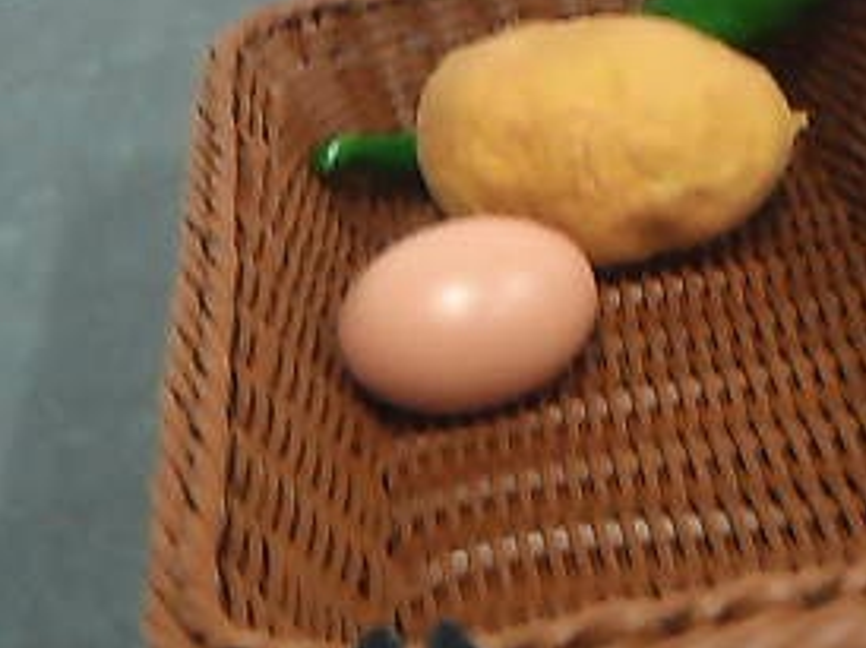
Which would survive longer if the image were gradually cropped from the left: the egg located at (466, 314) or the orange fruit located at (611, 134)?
The orange fruit
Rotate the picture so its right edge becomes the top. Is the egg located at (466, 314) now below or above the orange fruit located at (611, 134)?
Below
